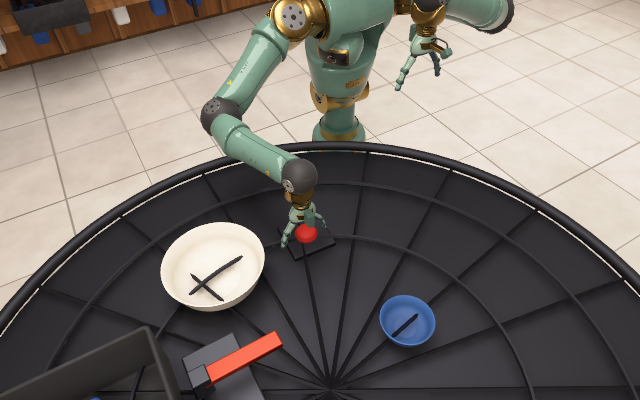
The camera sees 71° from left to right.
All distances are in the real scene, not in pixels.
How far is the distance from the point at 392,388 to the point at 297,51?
284.5cm

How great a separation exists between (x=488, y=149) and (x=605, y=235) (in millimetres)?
709

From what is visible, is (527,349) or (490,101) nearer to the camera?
(527,349)

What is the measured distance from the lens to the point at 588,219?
2080mm

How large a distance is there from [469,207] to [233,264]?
0.555m

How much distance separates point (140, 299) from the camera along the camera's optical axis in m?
0.897

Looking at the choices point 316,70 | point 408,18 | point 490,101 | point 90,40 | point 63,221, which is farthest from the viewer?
point 408,18

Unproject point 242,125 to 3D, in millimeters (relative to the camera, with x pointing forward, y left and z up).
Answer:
(897, 155, 149)

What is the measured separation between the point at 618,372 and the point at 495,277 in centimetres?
25.3

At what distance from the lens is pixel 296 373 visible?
78.7cm

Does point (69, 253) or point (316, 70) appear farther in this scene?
point (316, 70)

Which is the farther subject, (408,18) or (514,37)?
(408,18)

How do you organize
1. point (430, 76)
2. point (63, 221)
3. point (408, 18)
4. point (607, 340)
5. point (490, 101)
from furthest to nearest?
point (408, 18), point (430, 76), point (490, 101), point (63, 221), point (607, 340)

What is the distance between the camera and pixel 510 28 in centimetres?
338.9

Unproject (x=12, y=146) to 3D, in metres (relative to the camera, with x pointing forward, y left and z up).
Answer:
(2.546, 1.749, 0.304)

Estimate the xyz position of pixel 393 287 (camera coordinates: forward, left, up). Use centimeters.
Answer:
(90.3, -14.8, -17.6)

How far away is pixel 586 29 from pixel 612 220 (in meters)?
1.982

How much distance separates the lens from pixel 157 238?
3.215ft

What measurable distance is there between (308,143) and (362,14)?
13.43 inches

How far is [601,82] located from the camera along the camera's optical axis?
285.9 cm

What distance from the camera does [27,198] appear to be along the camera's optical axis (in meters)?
2.257

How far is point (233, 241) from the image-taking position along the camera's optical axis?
953 mm

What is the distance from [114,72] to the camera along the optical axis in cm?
307.8
